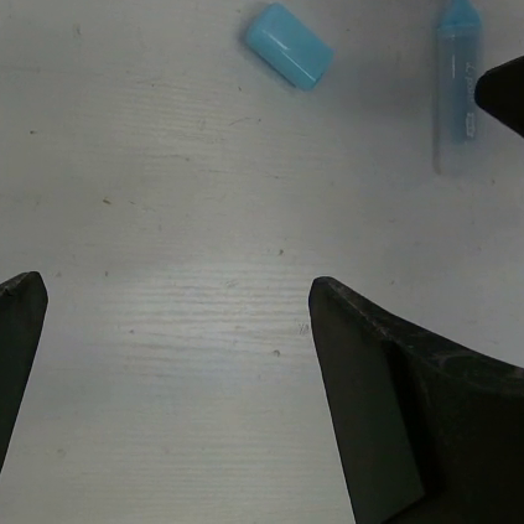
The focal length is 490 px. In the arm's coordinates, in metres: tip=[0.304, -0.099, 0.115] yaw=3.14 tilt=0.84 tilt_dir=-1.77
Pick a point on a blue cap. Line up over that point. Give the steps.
Blue cap: pixel (278, 35)
Where the gripper would land: (141, 251)
Offset right in the picture ≈ 0.062 m
Offset up in the picture ≈ 0.104 m
Picture right, in the arm's axes = (cos(yaw), sin(yaw)) = (cos(3.14), sin(3.14)) = (-1.000, 0.002)
Picture up, in the arm's axes = (-sin(yaw), cos(yaw)) = (-0.002, -1.000)
Move = offset right * picture right + offset up * picture up = 0.062 * (-1.000, 0.002) + 0.104 * (-0.002, -1.000) = (-0.062, -0.104) m
New position = tip + move = (0.304, -0.099) + (-0.062, -0.104) = (0.242, -0.203) m
Distance to move = sqrt((-0.062)^2 + (-0.104)^2) = 0.121 m
Lined up before moving (within 0.02 m)? 0.121 >= 0.02, so no
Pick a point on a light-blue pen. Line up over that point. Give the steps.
Light-blue pen: pixel (458, 34)
Where the gripper would land: (141, 251)
Offset right in the picture ≈ 0.163 m
Offset up in the picture ≈ 0.113 m
Picture right, in the arm's axes = (cos(yaw), sin(yaw)) = (cos(3.14), sin(3.14)) = (-1.000, 0.002)
Picture up, in the arm's axes = (-sin(yaw), cos(yaw)) = (-0.002, -1.000)
Move = offset right * picture right + offset up * picture up = 0.163 * (-1.000, 0.002) + 0.113 * (-0.002, -1.000) = (-0.163, -0.113) m
New position = tip + move = (0.304, -0.099) + (-0.163, -0.113) = (0.141, -0.212) m
Distance to move = sqrt((-0.163)^2 + (-0.113)^2) = 0.198 m
Lined up before moving (within 0.02 m)? 0.198 >= 0.02, so no
